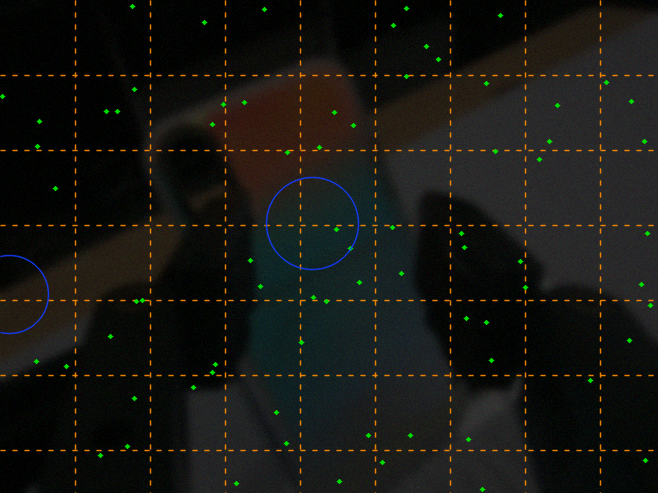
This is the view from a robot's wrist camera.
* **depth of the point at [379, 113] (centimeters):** 44
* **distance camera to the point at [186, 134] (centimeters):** 13
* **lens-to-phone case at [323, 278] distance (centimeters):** 15
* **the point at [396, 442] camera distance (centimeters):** 17
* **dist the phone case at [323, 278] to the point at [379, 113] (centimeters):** 33
